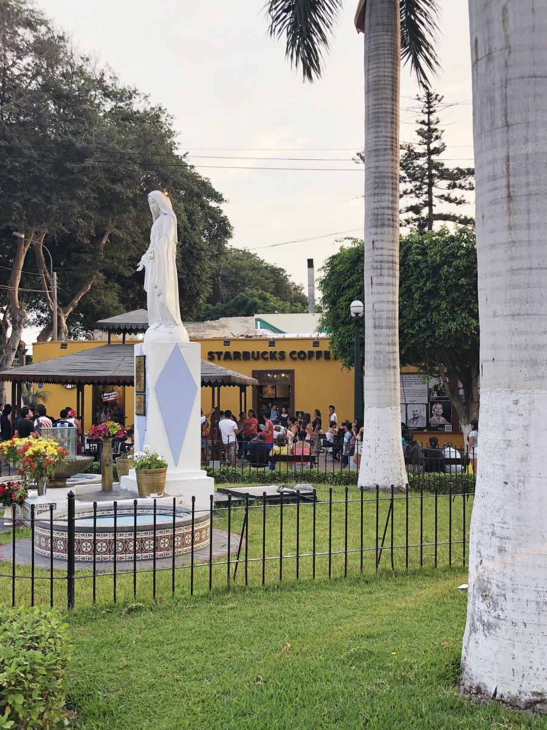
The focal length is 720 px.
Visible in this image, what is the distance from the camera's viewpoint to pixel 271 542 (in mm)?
8852

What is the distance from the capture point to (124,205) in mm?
29766

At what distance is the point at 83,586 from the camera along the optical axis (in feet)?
23.4

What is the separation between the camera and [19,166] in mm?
26062

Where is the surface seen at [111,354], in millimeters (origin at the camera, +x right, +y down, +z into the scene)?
(-4330, -268, 19141)

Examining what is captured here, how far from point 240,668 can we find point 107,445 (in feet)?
21.7

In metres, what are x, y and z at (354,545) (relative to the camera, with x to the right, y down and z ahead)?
(0.98, 2.18, 8.63)

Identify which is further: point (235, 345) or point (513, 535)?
point (235, 345)

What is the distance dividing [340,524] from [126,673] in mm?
5840

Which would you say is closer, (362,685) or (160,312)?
(362,685)

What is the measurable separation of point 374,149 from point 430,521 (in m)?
6.51

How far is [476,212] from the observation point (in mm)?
4508

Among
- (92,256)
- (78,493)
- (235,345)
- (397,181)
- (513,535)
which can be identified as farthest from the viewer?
(92,256)

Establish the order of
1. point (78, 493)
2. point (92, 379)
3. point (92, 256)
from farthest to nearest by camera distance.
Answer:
point (92, 256) > point (92, 379) > point (78, 493)

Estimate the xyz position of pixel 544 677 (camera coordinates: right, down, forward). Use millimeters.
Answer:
(1488, 1715, 3934)

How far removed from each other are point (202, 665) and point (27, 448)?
5.38 metres

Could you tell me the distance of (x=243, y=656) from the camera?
4.96 meters

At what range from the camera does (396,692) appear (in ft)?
13.9

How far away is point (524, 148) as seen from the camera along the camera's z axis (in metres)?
4.16

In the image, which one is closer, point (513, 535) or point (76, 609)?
point (513, 535)

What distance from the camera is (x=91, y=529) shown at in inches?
324

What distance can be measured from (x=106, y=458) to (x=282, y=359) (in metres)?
15.7

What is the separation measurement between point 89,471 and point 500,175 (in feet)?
43.5
